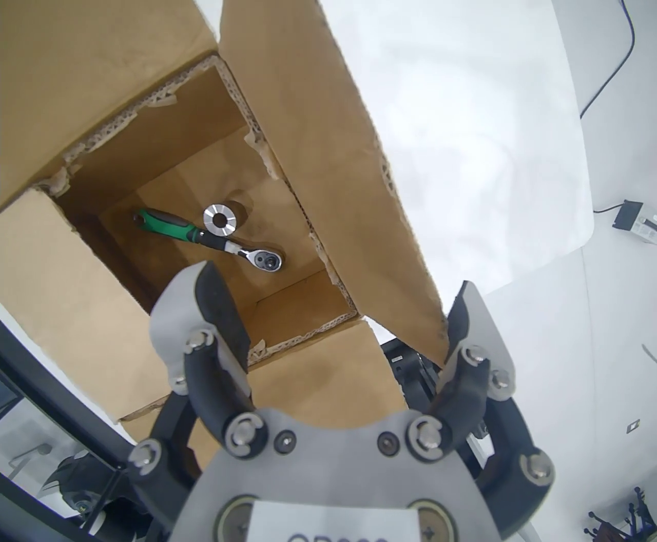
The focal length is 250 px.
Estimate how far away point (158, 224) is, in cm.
32.0
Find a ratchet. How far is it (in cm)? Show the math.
Position in the image: (154, 220)
Edge pixels: (134, 214), (282, 263)
Size in pixels = √((282 - 134)² + (263 - 214)²) = 156 px
Physical size ≈ 21.2 cm
Depth = focal length × physical size / size in pixels = 250 × 21.2 / 156 = 34.0 cm
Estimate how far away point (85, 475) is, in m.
0.96
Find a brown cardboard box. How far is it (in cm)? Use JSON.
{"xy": [124, 110], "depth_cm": 16.5}
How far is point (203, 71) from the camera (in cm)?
16.7
